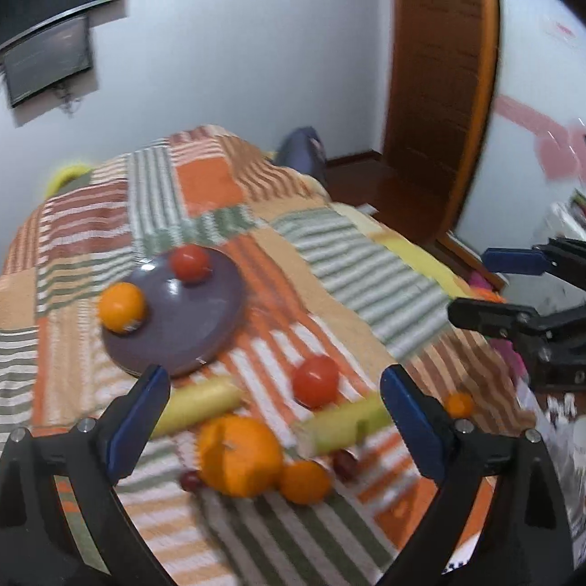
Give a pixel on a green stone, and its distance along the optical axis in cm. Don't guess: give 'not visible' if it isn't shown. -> not visible
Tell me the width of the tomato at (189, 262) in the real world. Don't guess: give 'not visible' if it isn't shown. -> 4.9 centimetres
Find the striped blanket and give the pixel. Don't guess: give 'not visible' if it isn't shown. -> (357, 289)
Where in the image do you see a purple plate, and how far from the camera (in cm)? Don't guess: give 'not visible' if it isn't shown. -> (203, 325), 30.1 centimetres
